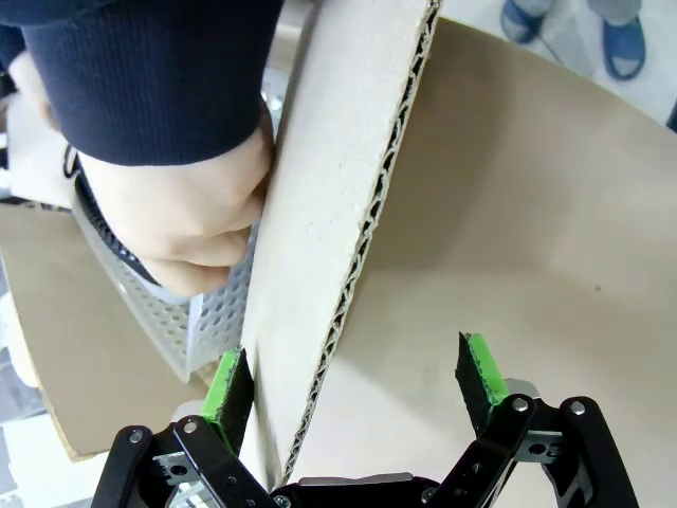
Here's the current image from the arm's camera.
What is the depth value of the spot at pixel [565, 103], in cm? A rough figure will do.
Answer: 17
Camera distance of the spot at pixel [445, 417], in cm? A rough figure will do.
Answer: 26
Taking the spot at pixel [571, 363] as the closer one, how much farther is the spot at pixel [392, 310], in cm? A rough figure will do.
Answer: 8
